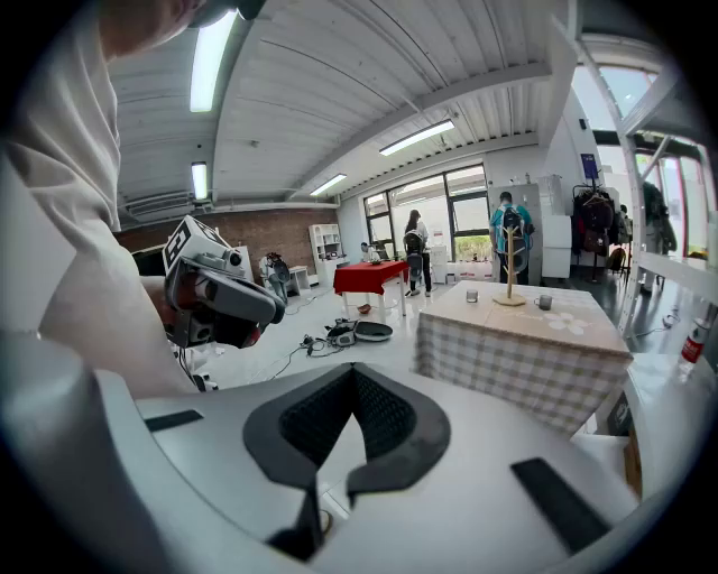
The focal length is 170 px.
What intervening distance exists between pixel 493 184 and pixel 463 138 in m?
1.05

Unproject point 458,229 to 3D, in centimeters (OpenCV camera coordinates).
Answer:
(237.9, -127.7, 356.8)

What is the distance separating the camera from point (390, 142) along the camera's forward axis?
2.57 metres

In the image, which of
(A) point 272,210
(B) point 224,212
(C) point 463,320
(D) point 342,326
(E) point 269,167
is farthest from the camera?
(A) point 272,210

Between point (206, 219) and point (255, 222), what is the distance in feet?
4.02

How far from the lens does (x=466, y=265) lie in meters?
3.29

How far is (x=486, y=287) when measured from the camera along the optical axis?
866mm

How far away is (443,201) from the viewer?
358.7cm

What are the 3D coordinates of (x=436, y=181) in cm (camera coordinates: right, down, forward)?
(193.2, -249.1, 354.6)

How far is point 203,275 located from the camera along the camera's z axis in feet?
0.44

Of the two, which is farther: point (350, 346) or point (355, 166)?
point (355, 166)

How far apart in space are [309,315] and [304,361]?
4.387 feet

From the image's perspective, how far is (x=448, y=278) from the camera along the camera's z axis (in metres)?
3.54

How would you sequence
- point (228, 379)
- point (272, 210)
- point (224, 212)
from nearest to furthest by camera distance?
point (228, 379) → point (224, 212) → point (272, 210)

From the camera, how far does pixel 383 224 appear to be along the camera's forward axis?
4.91 meters

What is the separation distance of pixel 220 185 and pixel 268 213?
5.260ft

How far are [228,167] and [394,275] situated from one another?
330.8 cm

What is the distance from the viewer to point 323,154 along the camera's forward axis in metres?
2.68

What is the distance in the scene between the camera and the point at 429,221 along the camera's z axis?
396.1 centimetres

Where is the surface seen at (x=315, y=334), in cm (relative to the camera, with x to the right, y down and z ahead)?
(-56.6, 69.9, 221.3)

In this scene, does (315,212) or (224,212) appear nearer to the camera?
(224,212)

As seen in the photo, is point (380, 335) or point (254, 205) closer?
point (380, 335)

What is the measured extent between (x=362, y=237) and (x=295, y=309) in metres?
3.09
